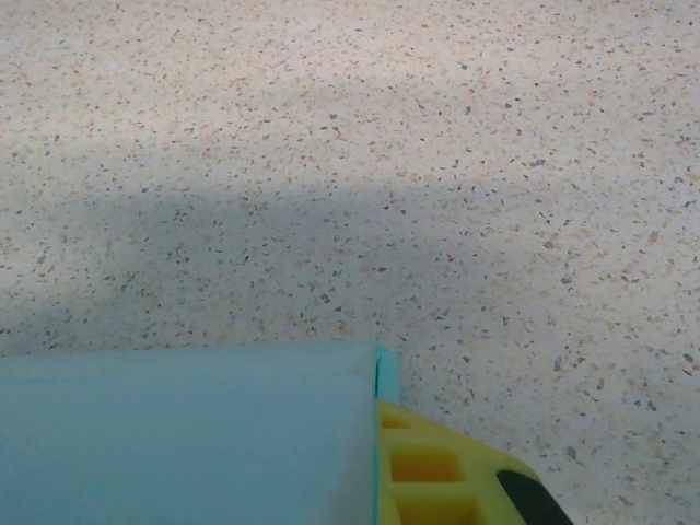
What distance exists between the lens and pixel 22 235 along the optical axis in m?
0.23

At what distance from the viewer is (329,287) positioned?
0.19m

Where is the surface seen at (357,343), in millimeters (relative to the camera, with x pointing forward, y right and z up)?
(180, 2, -32)

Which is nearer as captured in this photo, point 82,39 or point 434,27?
point 434,27

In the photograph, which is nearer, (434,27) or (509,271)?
(509,271)

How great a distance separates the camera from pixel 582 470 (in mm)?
151

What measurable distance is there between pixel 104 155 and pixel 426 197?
0.610ft

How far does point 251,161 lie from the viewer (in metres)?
0.23

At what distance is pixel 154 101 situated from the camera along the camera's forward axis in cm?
25.9

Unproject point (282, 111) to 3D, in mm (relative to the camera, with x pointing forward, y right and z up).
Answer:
(241, -39, 88)

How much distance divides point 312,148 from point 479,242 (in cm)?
10.0

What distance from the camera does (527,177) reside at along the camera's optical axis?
202mm

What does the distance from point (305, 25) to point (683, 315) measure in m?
0.26

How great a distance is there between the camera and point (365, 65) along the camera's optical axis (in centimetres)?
24.7

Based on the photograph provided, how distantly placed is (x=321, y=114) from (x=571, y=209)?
0.14 meters

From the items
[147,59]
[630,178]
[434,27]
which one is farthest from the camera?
[147,59]

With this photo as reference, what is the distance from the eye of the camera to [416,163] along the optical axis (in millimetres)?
214
